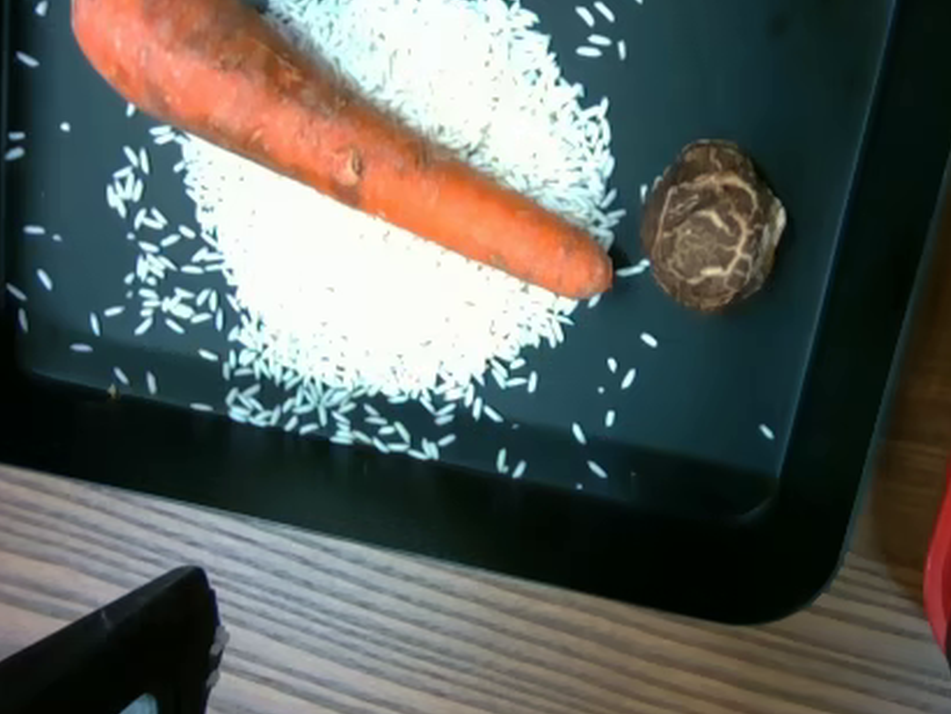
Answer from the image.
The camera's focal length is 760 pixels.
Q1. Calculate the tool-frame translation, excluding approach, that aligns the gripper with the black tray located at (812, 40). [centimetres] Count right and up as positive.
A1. 5.9, 5.6

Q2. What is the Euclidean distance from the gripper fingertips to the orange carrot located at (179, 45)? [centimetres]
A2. 16.1

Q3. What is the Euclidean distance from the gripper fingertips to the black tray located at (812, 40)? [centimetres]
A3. 16.4

